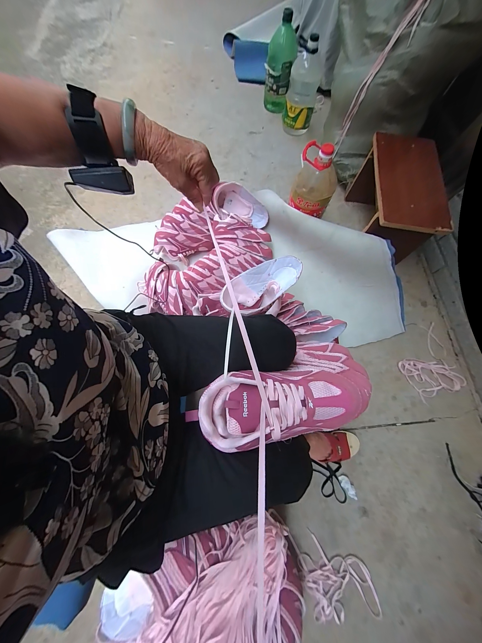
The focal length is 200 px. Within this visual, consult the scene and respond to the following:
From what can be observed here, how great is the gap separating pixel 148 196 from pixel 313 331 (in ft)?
3.505

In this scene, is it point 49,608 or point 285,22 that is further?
point 285,22

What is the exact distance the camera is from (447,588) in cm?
58.1

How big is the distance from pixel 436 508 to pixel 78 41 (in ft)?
10.343

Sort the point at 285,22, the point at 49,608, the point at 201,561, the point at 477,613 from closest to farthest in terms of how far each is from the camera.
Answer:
the point at 49,608 < the point at 201,561 < the point at 477,613 < the point at 285,22

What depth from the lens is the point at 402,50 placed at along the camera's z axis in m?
0.693

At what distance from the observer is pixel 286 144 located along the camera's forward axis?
113.8 cm

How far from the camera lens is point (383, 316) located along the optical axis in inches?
32.00

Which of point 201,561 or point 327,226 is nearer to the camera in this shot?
point 201,561

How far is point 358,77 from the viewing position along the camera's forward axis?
32.58 inches

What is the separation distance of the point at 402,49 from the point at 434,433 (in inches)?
52.33

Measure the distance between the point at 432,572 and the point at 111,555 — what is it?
3.016ft

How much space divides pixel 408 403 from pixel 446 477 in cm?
23.8

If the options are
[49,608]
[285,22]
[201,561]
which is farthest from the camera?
[285,22]

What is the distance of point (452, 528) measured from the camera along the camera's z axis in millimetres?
621

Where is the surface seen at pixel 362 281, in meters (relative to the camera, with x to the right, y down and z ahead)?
(0.497, -0.165, 0.827)

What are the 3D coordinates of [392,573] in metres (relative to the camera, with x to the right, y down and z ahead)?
(0.450, 0.751, 0.603)

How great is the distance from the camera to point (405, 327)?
81.6cm

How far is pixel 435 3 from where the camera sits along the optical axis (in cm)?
64.6

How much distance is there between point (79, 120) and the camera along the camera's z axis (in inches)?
8.89

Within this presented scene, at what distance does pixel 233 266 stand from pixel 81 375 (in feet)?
2.181

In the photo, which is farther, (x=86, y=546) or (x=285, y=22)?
(x=285, y=22)

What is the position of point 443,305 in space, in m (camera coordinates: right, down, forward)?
(0.846, -0.067, 0.847)
